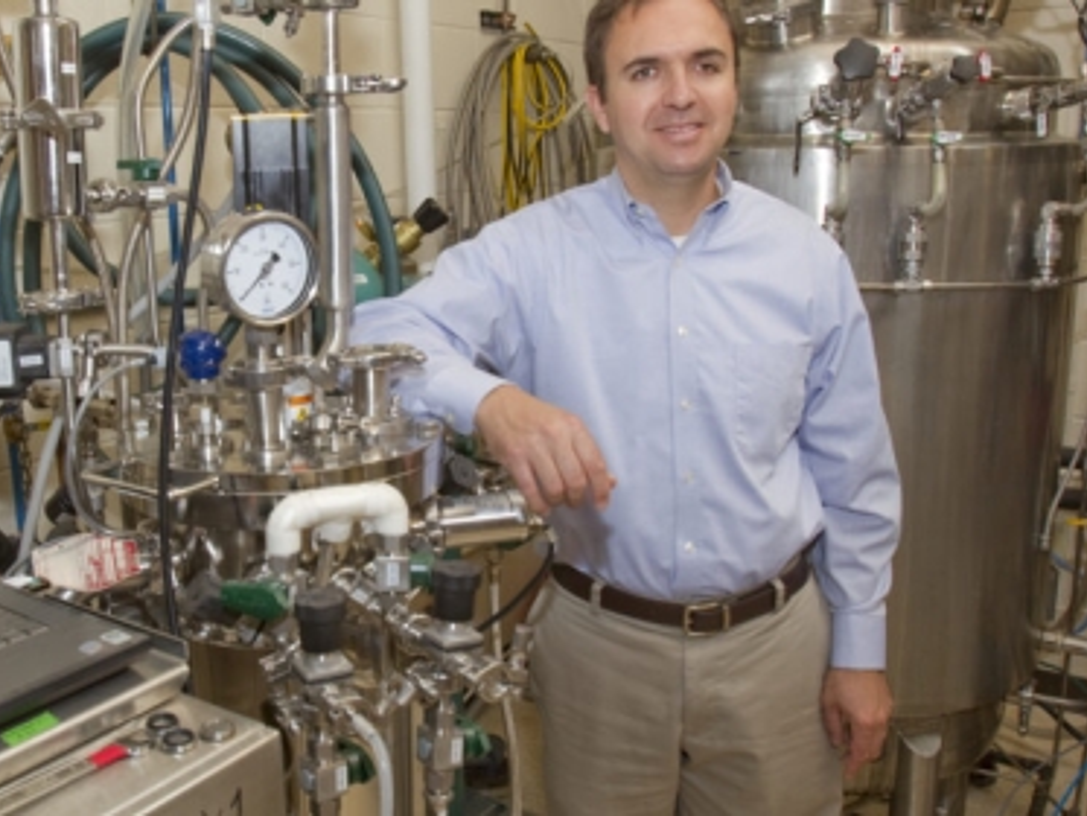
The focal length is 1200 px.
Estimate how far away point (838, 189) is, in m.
1.942
